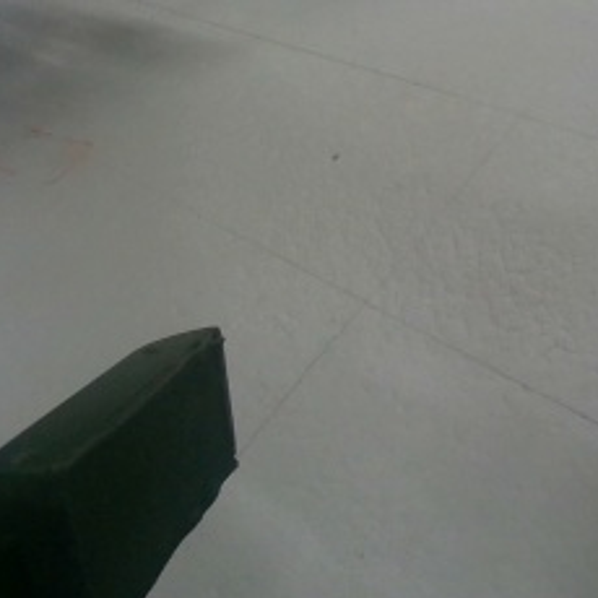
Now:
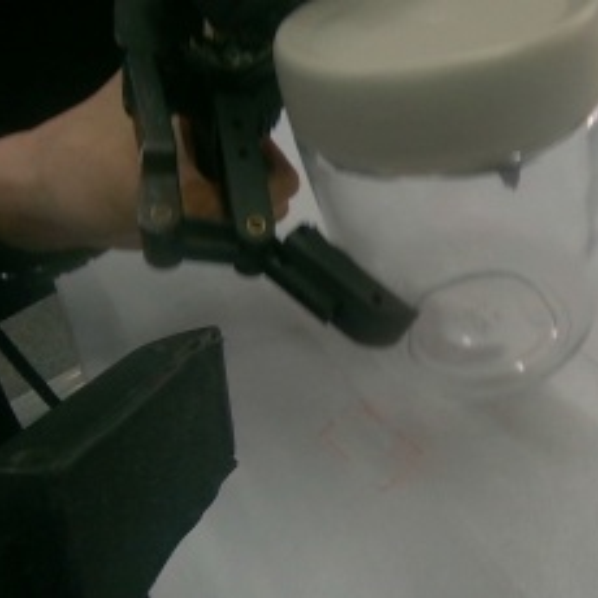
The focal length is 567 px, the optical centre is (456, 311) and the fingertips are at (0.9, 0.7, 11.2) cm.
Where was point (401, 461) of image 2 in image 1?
[71, 158]
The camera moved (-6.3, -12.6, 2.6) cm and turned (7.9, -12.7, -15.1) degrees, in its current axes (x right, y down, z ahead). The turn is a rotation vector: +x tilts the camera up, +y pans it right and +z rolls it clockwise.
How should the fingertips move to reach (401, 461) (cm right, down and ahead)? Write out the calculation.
Same point in image 1: (71, 158)
Lens distortion: small
With the camera's turn undone = (71, 158) rotated by (-7.9, 12.7, 15.1) degrees = (276, 184)
Parallax in y = 184 - 461 = -277 px
Pixels from centre = 184 - 311 = -127 px
Depth = (focal length * move down - pixels from centre * move ahead) / parallax = (567 * (-12.6) - (-127) * 2.6) / (-277) = (-7144.2 - (-330.2)) / (-277) = -6814 / (-277) = 24.6 cm
Right of the camera = (x - centre x) * depth / focal length = (401 - 456) * 24.6 / 567 = -2.4 cm
Down from the camera = (y - centre y) * depth / focal length = (461 - 311) * 24.6 / 567 = 6.5 cm
Offset = (right, down, depth) - fingertips = (-2.4, 6.5, 24.6) - (0.9, 0.7, 11.2) = (-3.3, 5.8, 13.4) cm
Between the fingers? no
